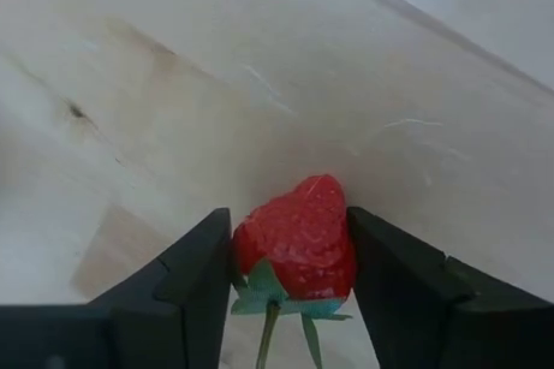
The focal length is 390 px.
<question>Is the separation between the strawberry at (296, 239) and the tool tip below 4 cm? (Y/N)</question>
<answer>Y</answer>
